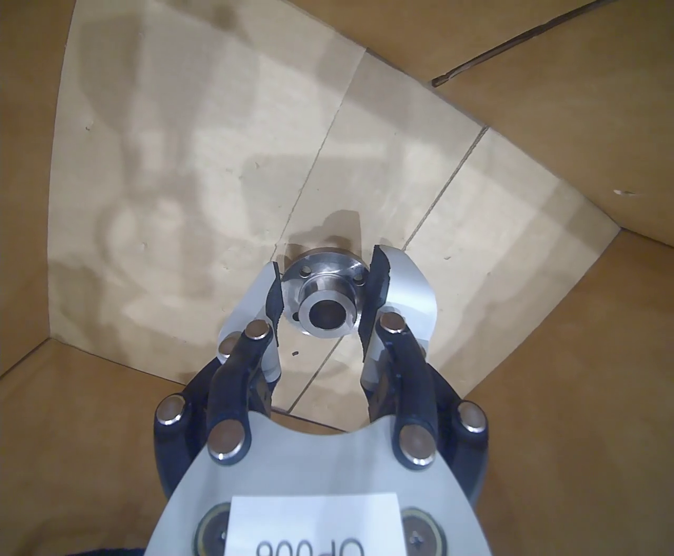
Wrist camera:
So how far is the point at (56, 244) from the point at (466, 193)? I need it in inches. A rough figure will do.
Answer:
9
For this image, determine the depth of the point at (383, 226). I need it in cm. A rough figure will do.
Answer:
13
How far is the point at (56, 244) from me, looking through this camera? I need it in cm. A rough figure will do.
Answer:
13
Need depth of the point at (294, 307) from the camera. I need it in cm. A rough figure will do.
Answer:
13
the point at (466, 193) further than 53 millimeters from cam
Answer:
Yep.
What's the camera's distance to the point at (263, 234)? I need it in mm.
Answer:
128
